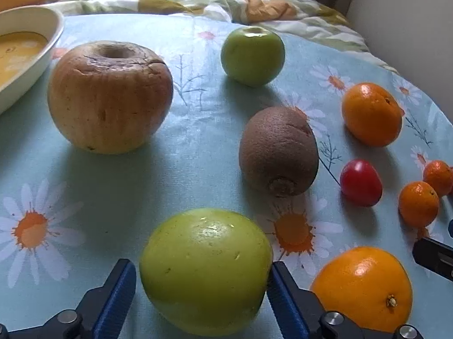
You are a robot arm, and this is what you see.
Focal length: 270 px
(1) Distance between the green apple at 204,265 and the orange at 365,284 please
Solution: In the real scene, the green apple at 204,265 and the orange at 365,284 are separated by 7.2 cm, point to point.
(2) Check whether the green apple at 204,265 measures more than 3 cm from side to side.
Solution: yep
(3) Compute the depth of the orange at 365,284 in camera coordinates.
Solution: The depth at the orange at 365,284 is 9.7 cm.
